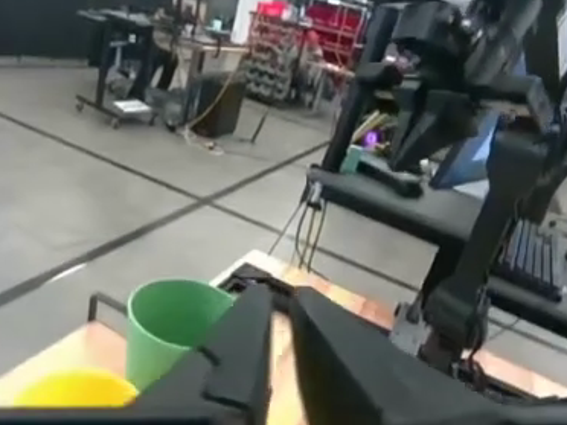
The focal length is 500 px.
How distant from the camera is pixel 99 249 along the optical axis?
2.489 metres

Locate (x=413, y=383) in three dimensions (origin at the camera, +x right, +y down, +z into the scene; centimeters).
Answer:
(1.7, 2.2, 6.5)

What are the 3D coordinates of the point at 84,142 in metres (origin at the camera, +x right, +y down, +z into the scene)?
(-1.610, -0.568, 3.863)

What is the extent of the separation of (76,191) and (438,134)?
297.4 centimetres

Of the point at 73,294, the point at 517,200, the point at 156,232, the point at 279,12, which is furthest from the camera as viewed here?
the point at 279,12

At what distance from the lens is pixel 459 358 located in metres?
0.787

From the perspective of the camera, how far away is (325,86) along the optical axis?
18.501 ft

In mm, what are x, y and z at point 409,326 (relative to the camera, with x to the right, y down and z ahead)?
(225, 207, 916)

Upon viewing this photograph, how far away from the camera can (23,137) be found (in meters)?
3.629

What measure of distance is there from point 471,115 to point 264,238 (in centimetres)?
269.4

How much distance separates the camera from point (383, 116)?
53.6 centimetres

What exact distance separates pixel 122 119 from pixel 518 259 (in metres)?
4.172

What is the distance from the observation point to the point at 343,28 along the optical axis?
5.125 m

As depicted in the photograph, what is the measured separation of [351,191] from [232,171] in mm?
3037

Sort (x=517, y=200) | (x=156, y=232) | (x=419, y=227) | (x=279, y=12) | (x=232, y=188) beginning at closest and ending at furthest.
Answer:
(x=517, y=200)
(x=419, y=227)
(x=156, y=232)
(x=232, y=188)
(x=279, y=12)

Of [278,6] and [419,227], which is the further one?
[278,6]

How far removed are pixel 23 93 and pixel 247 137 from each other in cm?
227.9

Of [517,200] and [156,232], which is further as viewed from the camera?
[156,232]

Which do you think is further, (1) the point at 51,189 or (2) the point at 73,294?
(1) the point at 51,189

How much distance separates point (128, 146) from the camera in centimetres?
402.0

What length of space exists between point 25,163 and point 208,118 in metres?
1.932

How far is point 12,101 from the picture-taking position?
4.340 m

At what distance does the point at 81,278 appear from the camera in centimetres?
221.4
